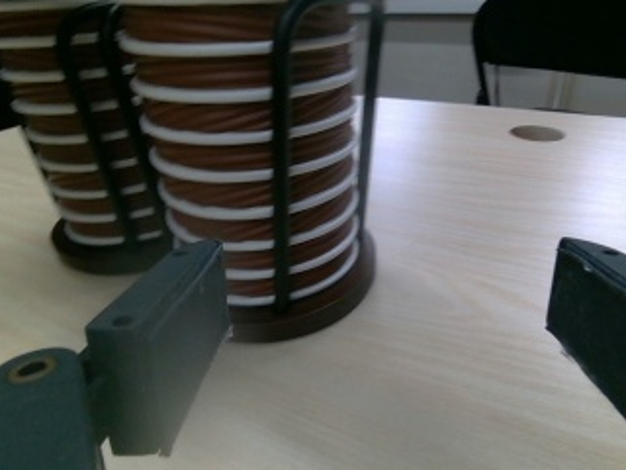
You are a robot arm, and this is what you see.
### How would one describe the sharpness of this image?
The image is somewhat soft and slightly blurry overall.

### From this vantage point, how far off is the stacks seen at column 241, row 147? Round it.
~6 inches

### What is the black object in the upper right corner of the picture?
A chair

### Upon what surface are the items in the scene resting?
A light wood-grain tabletop

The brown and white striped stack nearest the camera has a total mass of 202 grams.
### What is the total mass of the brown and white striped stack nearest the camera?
The total mass of that stack is 202 grams.

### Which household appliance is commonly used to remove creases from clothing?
An iron

